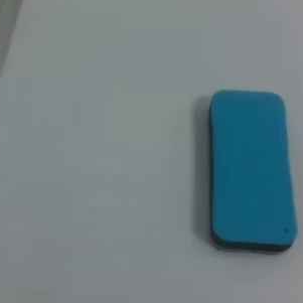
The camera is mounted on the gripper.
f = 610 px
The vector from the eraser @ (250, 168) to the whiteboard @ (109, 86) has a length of 111 mm.
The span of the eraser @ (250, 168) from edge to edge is 48 mm.
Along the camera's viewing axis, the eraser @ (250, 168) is 368 mm out.
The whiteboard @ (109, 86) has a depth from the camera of 413 mm.
